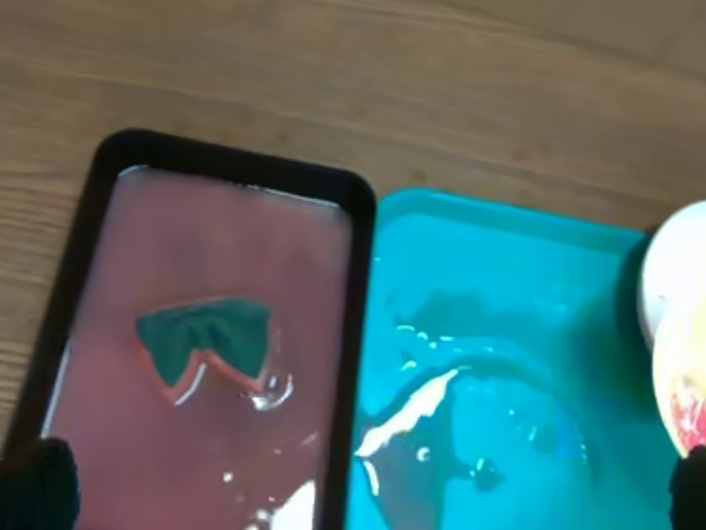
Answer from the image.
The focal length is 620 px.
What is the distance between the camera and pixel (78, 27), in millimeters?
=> The camera is 476 millimeters from pixel (78, 27).
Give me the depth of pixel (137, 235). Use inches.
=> Depth: 16.5 inches.
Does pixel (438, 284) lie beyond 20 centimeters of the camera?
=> Yes.
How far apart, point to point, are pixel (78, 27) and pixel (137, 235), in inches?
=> Just about 7.3 inches.
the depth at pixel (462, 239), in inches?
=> 18.7 inches, roughly.
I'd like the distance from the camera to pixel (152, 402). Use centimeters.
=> 38.3 centimeters or so.
